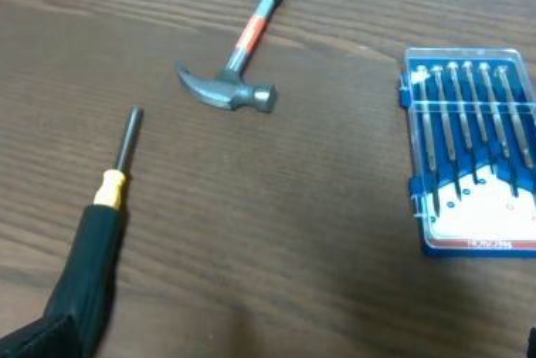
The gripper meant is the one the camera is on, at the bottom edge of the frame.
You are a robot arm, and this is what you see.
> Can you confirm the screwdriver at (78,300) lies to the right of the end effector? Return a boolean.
False
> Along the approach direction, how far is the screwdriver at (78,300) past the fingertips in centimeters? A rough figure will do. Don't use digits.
Eight centimetres.
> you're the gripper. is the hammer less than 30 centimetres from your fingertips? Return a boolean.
True
